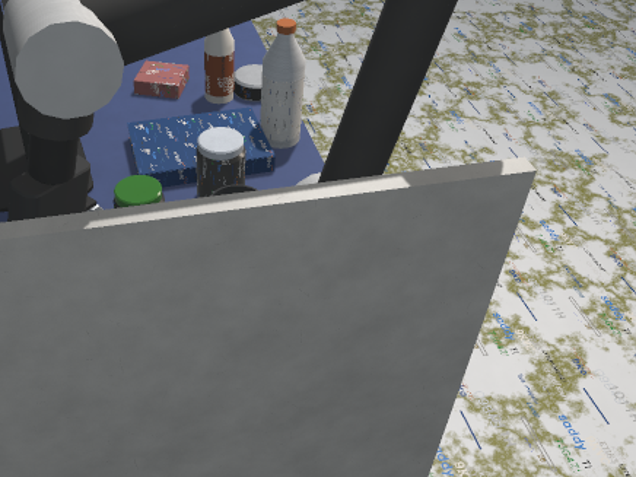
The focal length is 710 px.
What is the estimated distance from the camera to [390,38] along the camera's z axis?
672 millimetres

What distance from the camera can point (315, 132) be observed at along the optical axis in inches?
109.33

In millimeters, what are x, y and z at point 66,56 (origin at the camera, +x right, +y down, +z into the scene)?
(-185, -135, 500)

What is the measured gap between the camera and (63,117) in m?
0.531

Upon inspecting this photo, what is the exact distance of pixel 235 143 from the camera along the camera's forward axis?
1012mm

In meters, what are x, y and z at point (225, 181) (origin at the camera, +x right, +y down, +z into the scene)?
(-0.136, -0.084, 1.026)

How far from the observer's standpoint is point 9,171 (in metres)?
1.079

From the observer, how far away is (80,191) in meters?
0.644

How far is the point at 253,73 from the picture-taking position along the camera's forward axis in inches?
51.58

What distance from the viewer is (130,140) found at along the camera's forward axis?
1.180 m

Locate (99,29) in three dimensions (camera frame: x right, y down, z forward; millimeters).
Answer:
(-159, -153, 499)

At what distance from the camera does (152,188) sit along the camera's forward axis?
37.14 inches
